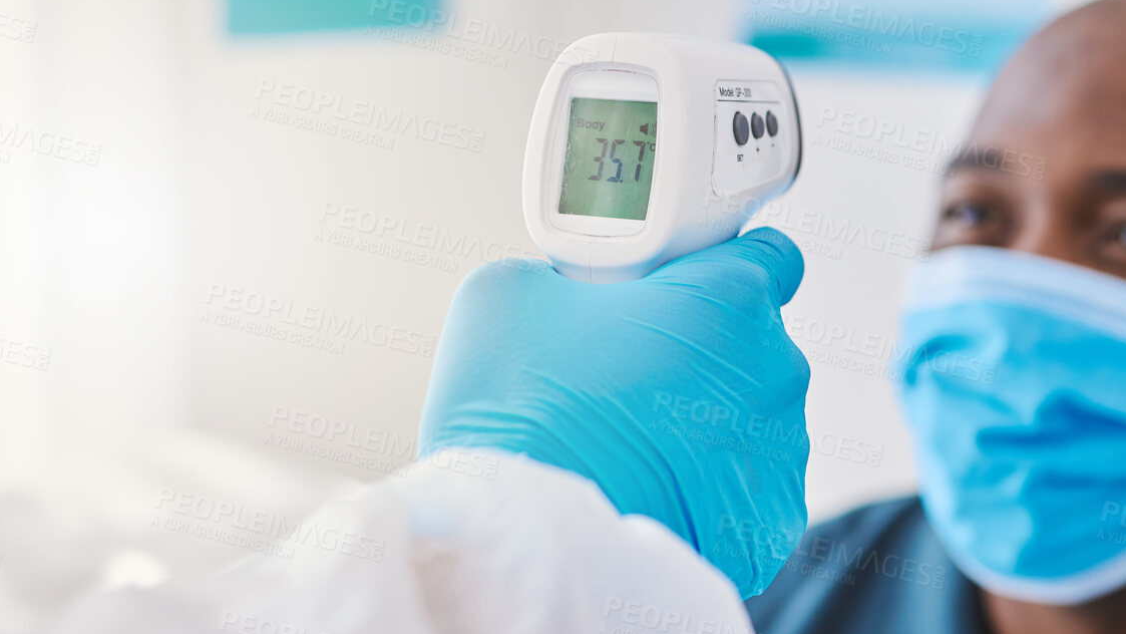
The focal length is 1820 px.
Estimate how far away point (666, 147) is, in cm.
50.6
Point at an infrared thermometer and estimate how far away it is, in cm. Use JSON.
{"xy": [655, 149], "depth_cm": 50.9}
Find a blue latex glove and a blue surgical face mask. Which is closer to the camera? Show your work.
Blue latex glove: pixel (643, 391), depth ≈ 49.2 cm
Blue surgical face mask: pixel (1072, 418), depth ≈ 70.1 cm
Compare the depths: 49.2 < 70.1
Answer: blue latex glove
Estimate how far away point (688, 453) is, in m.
0.499
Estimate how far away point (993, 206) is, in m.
0.715
